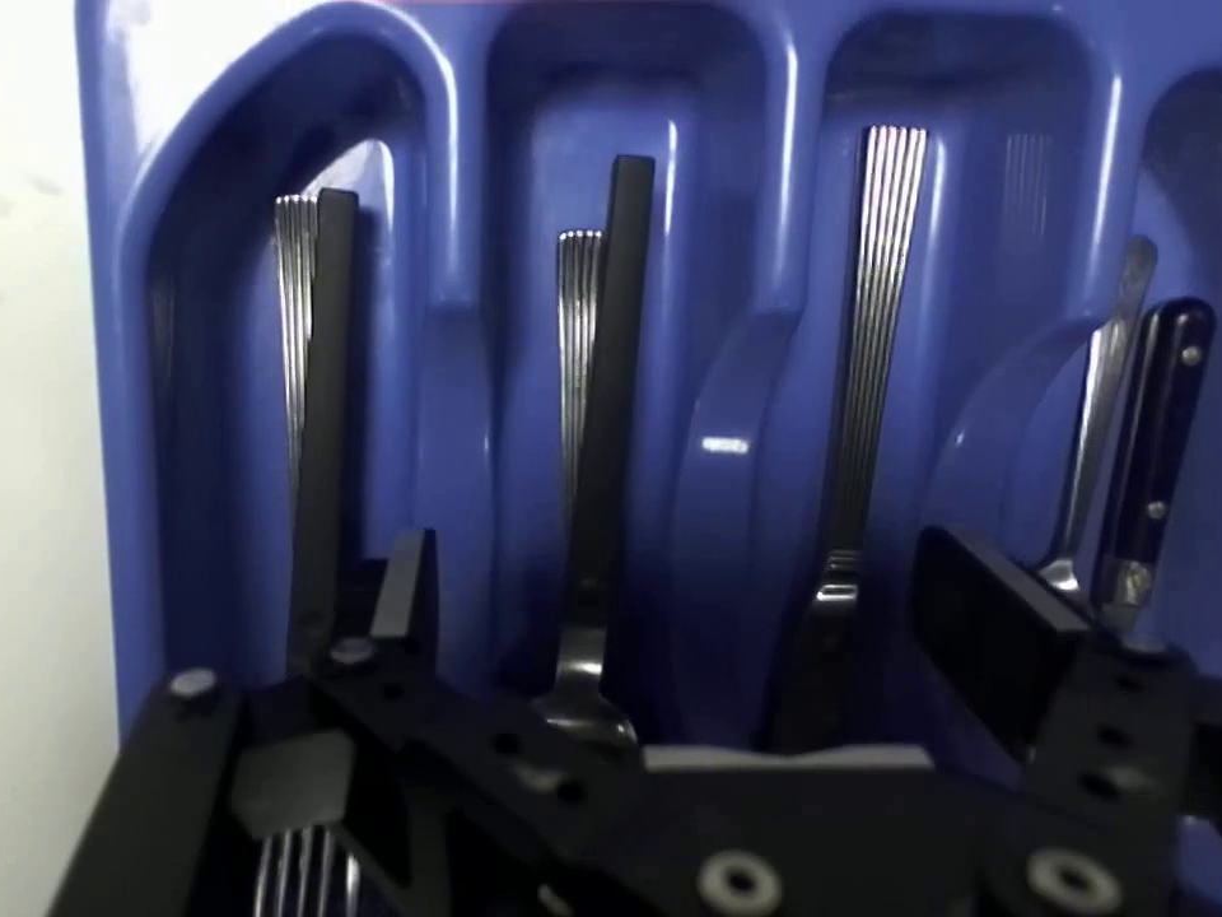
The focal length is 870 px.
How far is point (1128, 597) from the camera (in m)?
0.23
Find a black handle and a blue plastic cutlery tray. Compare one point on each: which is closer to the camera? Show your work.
Black handle: pixel (1175, 333), depth ≈ 21.8 cm
Blue plastic cutlery tray: pixel (1124, 116), depth ≈ 17.8 cm
Compare the depths: 17.8 < 21.8
Closer to the camera: blue plastic cutlery tray
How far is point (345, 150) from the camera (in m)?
0.21
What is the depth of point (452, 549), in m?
0.23
